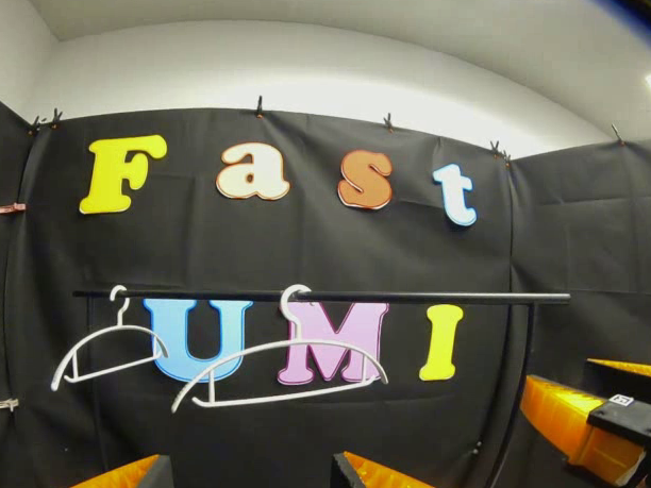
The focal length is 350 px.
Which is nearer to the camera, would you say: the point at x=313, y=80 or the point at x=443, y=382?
The point at x=443, y=382.
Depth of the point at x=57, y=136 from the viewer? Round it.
Approximately 0.97 m.
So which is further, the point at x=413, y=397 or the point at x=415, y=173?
The point at x=415, y=173.
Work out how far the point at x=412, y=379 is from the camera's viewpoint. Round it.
Approximately 1.09 m.
